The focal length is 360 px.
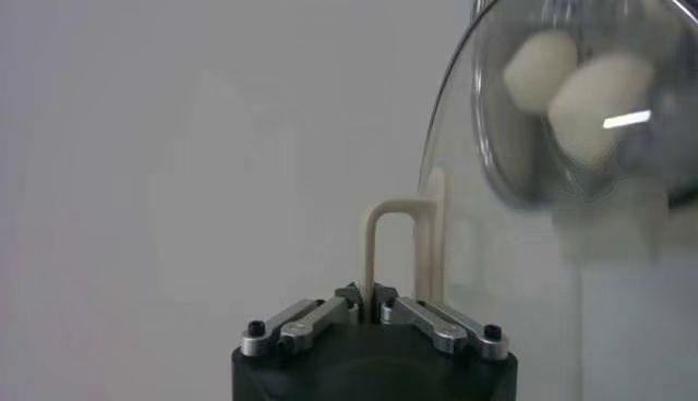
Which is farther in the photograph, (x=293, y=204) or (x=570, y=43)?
(x=293, y=204)

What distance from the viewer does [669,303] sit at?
1.280ft

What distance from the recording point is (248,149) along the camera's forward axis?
1.884 ft

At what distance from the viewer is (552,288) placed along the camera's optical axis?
21.61 inches

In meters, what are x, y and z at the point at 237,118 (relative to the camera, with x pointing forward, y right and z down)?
(0.570, -0.181, -0.133)

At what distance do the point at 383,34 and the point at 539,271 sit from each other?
441 millimetres

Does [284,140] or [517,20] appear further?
[284,140]

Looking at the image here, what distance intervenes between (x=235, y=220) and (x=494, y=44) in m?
0.443

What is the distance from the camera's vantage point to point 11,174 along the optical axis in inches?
23.79

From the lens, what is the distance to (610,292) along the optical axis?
0.481m

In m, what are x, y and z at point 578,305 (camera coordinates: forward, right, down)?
(0.543, 0.348, 0.158)

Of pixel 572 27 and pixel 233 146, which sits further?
pixel 233 146

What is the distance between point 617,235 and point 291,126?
48.9cm

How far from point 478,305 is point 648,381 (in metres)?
0.211

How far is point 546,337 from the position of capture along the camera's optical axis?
0.547m

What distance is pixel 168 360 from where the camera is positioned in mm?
586

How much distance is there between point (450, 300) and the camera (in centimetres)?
56.0
